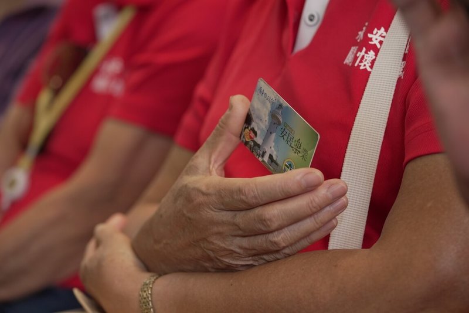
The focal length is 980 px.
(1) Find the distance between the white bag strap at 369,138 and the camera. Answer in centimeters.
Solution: 75.0
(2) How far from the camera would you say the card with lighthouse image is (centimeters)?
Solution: 76.3
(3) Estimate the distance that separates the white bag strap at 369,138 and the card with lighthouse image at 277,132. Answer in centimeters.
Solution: 7.1
